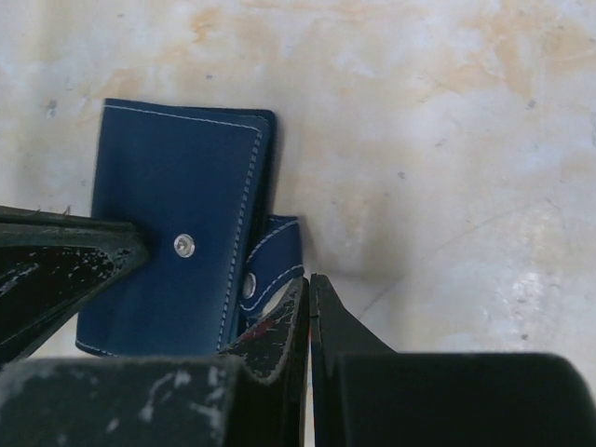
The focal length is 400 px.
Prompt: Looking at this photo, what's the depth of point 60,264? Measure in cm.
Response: 13.6 cm

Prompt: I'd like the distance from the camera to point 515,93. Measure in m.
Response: 0.137 m

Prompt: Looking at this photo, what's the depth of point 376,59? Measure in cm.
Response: 15.1 cm

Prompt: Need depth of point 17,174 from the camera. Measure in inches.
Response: 8.0 in

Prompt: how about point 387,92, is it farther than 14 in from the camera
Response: No

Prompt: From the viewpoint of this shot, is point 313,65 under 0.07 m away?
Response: No

